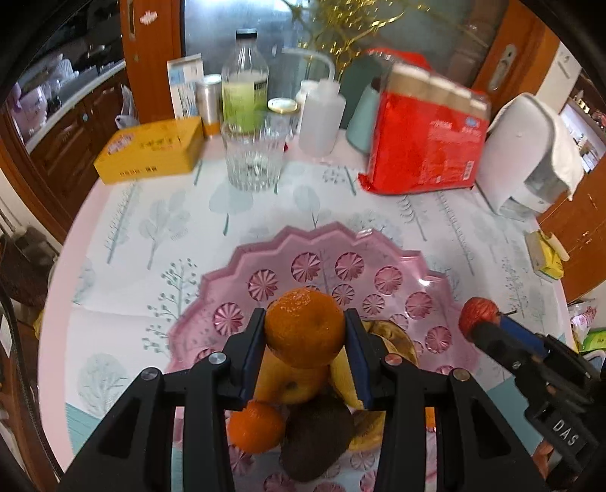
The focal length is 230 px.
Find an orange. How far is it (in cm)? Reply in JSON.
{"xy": [306, 321], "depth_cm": 9.9}
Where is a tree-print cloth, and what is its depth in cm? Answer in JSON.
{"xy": [161, 233], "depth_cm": 25.8}
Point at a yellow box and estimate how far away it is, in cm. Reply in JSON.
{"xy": [167, 147], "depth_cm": 27.1}
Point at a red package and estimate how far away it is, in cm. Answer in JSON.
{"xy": [432, 123], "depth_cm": 25.2}
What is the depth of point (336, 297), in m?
0.230
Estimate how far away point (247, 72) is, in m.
0.258
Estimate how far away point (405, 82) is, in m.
0.218
